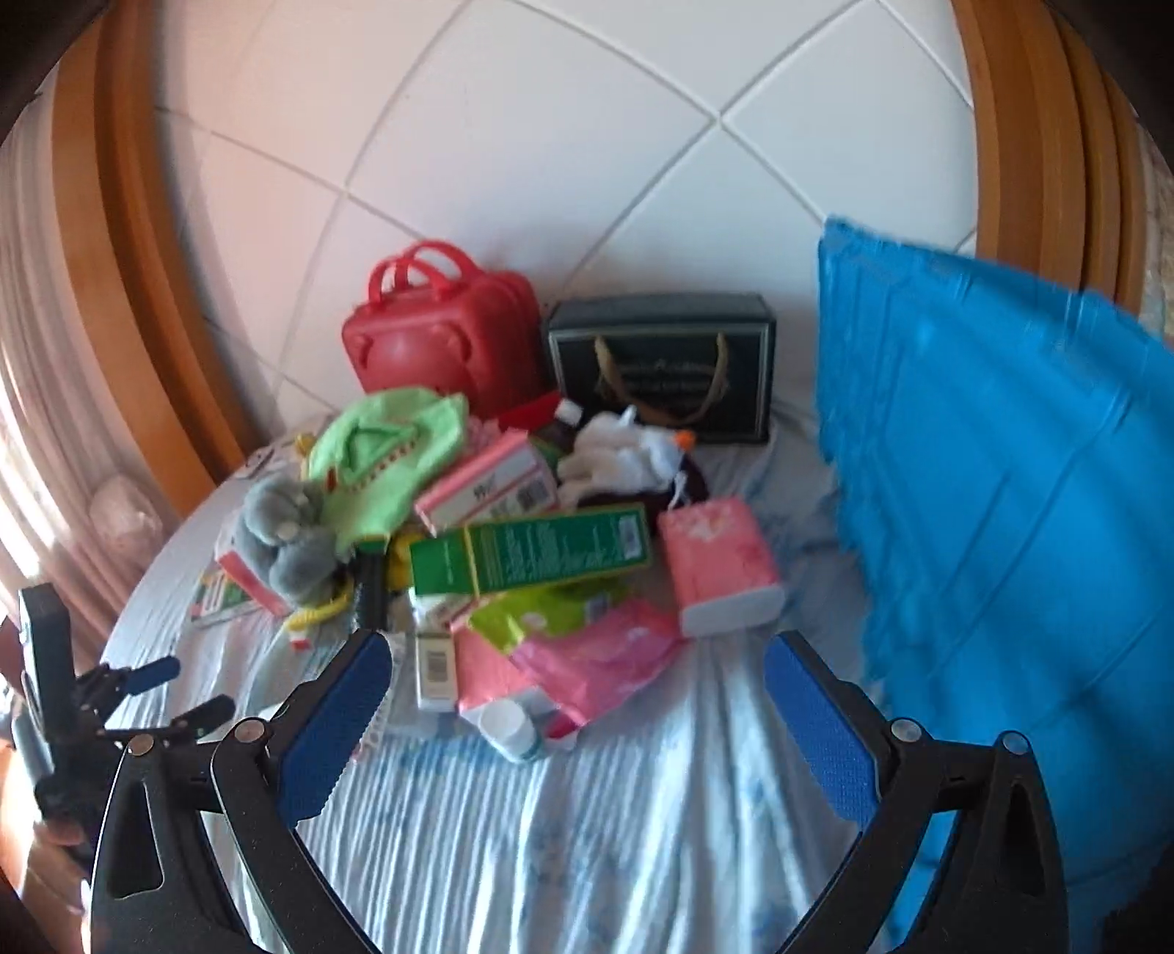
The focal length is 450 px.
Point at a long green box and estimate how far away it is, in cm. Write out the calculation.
Position in the image: (529, 551)
Edge pixels: (521, 517), (532, 586)
Apparent span = √((532 − 521)² + (586 − 517)²) = 70 px
True span ≈ 4.9 cm
Depth = focal length × true span / apparent span = 450 × 4.9 / 70 = 31.5 cm
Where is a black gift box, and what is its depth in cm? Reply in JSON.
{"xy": [661, 360], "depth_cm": 50.6}
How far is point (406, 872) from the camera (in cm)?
23.4
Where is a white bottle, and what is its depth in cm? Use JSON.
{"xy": [511, 727], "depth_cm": 27.5}
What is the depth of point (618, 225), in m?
0.575
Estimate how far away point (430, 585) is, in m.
0.289
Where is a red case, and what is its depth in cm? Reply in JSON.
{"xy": [441, 331], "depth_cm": 50.4}
